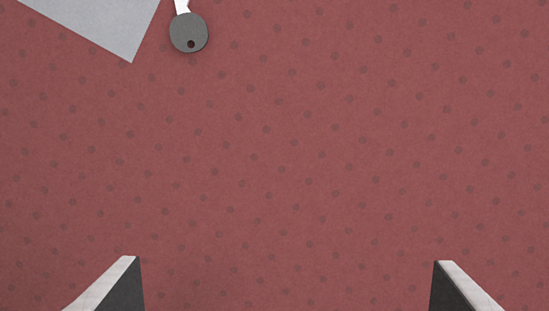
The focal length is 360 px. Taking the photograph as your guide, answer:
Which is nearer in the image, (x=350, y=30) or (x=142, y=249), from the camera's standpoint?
(x=350, y=30)

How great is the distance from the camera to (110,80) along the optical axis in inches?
7.37

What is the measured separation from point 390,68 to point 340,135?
4.2 cm

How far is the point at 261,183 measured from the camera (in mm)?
197

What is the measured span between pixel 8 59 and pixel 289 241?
178 mm

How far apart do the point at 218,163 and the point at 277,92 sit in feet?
0.16

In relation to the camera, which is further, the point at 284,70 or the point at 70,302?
the point at 70,302

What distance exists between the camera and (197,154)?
7.64 inches

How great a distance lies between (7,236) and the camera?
0.671 ft

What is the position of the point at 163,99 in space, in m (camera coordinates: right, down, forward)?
(-0.059, -0.030, 0.189)

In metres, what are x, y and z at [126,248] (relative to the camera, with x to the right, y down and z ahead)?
(-0.085, 0.053, 0.205)

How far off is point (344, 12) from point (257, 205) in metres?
0.11

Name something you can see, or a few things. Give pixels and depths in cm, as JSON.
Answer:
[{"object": "key", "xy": [188, 29], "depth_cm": 17.8}]

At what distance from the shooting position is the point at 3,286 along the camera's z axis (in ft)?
0.69

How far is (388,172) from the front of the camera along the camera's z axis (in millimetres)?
195

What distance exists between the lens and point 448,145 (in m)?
0.19

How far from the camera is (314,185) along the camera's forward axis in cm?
19.7
